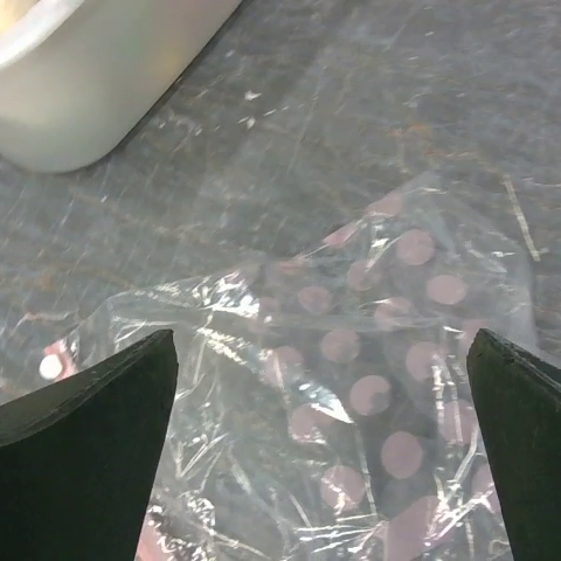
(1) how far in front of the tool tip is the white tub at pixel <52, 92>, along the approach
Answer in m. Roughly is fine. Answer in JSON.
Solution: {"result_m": 0.20}
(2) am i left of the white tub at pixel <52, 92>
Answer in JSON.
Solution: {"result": false}
